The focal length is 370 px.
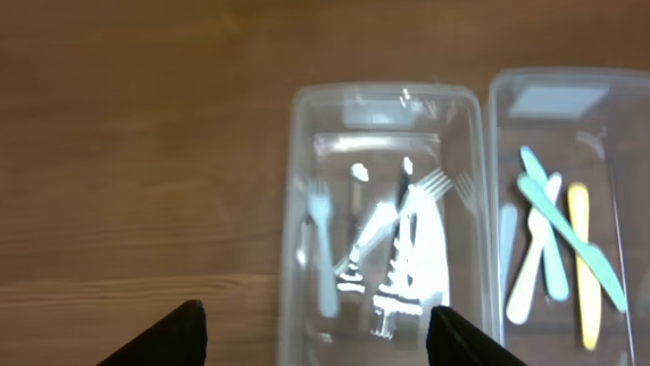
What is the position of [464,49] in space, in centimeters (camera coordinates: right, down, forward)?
(18.5, -17.8, 49.5)

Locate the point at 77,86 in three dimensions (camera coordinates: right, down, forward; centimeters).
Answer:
(-35.1, -13.6, 51.6)

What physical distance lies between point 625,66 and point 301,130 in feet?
1.385

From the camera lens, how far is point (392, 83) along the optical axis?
488mm

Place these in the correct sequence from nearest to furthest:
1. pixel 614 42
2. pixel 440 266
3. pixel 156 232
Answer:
pixel 440 266, pixel 156 232, pixel 614 42

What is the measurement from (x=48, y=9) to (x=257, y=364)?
23.58 inches

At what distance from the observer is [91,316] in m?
0.431

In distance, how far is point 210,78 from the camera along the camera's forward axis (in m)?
0.506

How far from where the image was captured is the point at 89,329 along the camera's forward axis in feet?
1.401

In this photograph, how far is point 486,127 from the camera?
45.8 cm

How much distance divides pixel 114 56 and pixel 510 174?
560 millimetres

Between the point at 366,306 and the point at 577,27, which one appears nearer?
the point at 366,306

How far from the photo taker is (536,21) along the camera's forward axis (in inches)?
19.67

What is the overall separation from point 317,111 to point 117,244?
0.297m

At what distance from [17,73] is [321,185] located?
18.83 inches

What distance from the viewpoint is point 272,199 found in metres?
0.456

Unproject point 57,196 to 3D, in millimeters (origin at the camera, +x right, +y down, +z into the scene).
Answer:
(-351, 17, 474)

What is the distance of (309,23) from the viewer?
1.707 ft

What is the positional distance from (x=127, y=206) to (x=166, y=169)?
0.066m

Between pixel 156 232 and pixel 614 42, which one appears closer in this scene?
pixel 156 232

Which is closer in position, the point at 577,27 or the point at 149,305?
the point at 149,305

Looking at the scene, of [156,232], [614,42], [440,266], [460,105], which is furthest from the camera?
[614,42]

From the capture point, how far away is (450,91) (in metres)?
0.372
